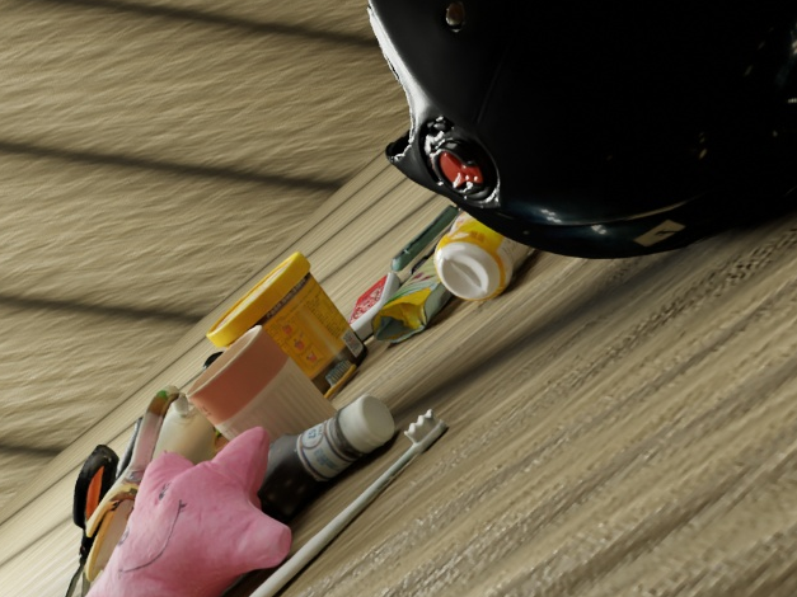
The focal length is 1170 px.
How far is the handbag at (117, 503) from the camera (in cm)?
97.0
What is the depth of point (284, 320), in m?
1.048
